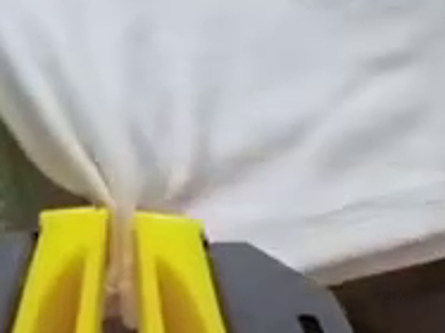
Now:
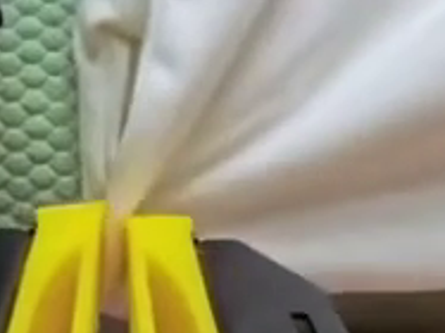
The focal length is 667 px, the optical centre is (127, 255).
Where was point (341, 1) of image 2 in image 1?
[163, 6]
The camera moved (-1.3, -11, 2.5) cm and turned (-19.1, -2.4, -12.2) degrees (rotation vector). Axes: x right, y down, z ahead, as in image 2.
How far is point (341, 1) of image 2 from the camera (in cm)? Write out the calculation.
In image 1: (163, 6)
Lens distortion: too large to triangulate
Depth by eye ≈ 21.9 cm
